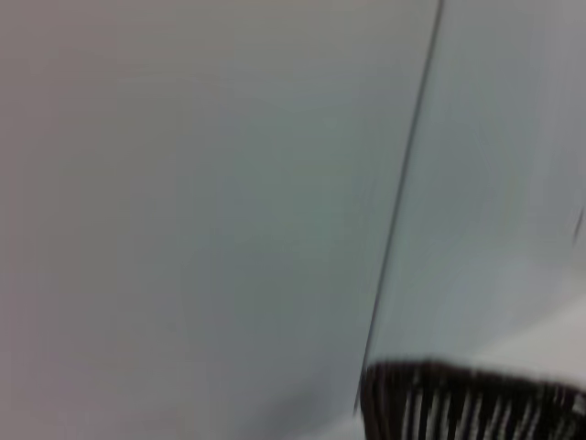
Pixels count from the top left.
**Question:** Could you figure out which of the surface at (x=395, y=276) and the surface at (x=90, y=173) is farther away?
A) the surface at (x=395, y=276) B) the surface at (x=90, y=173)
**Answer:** A)

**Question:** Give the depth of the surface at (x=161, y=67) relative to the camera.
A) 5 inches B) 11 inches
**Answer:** B)

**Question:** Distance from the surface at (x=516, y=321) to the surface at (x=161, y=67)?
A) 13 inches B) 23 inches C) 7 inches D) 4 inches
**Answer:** B)

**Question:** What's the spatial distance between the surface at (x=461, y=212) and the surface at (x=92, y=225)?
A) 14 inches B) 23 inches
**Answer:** A)

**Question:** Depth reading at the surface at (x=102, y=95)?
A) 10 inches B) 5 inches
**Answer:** A)

